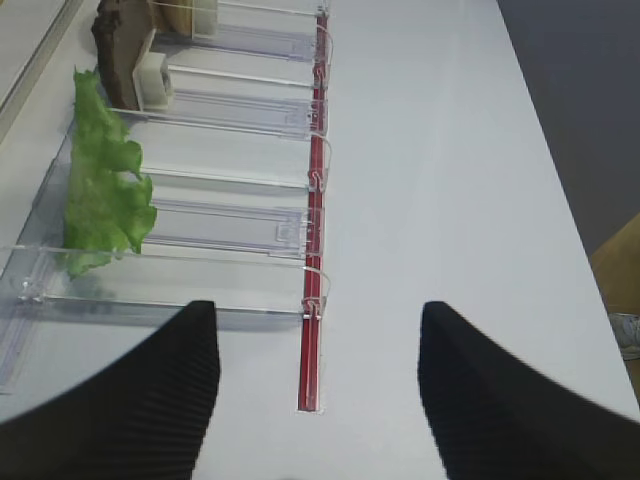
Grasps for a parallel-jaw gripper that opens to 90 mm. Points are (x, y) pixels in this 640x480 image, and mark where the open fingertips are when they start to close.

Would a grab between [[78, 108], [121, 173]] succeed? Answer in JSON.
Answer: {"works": false, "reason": "finger_hits_object"}

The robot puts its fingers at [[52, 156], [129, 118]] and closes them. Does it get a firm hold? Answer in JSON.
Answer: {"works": true}

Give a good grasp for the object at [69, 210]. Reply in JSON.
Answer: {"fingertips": [[50, 190], [149, 131]]}

